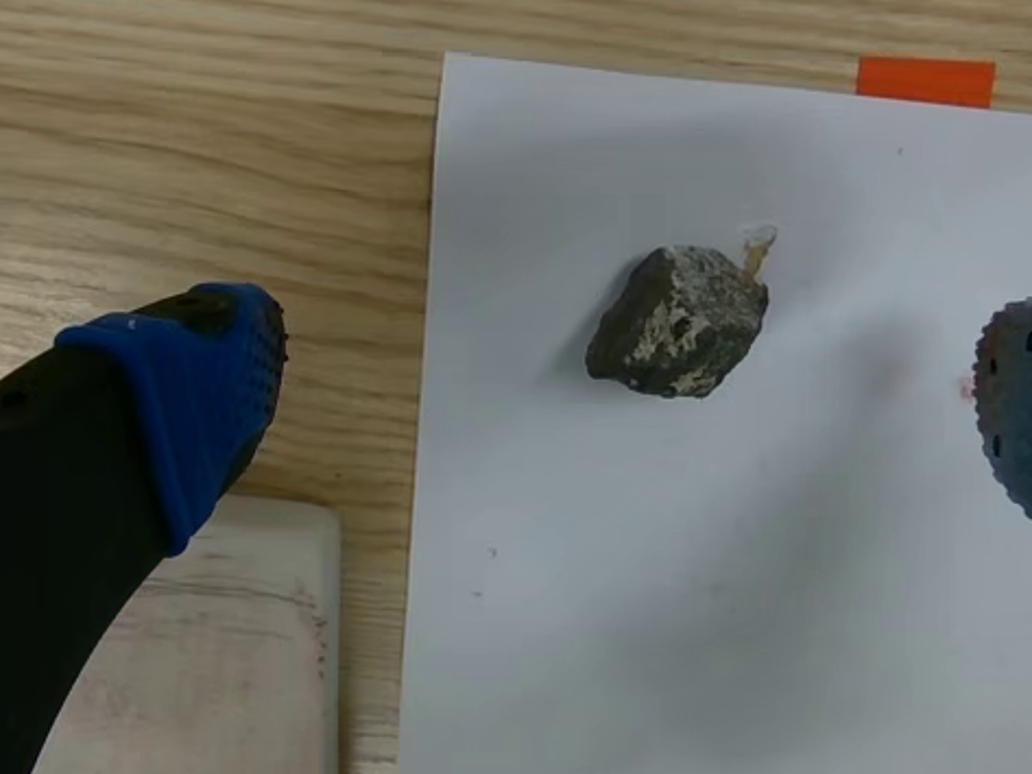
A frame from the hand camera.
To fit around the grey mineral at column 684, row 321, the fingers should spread 2.0 cm.
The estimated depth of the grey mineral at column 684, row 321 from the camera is 11.5 cm.
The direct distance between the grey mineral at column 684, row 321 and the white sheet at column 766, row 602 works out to 6.9 cm.
